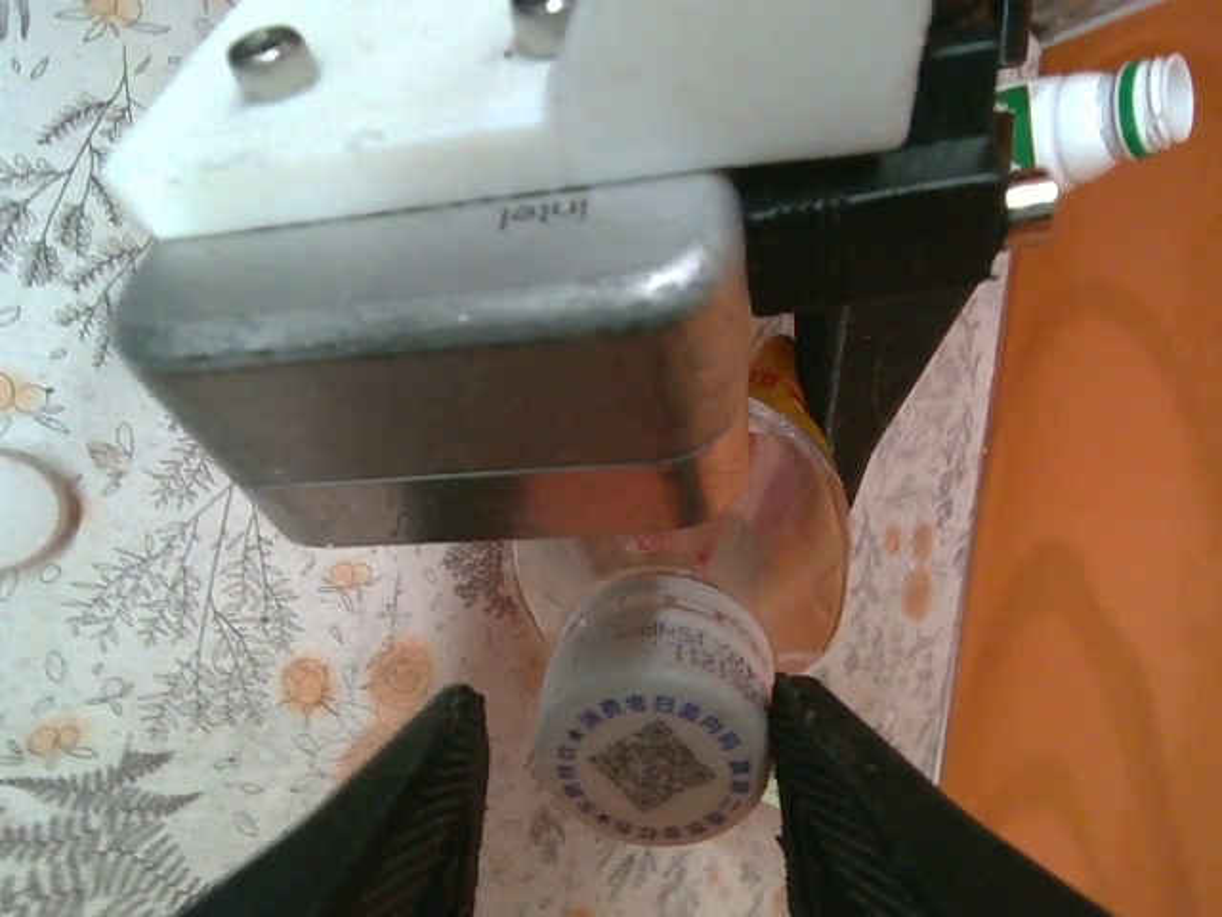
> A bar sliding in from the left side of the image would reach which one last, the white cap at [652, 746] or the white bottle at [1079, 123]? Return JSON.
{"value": "the white bottle"}
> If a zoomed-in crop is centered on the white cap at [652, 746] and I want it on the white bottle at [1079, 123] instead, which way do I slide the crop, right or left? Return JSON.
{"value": "right"}
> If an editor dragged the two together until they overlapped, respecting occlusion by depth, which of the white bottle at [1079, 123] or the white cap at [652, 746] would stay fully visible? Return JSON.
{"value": "the white cap"}
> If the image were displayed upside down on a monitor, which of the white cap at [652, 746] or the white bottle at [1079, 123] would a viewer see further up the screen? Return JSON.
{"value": "the white cap"}
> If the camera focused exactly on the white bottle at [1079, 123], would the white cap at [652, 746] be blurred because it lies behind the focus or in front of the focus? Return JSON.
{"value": "in front of the focus"}
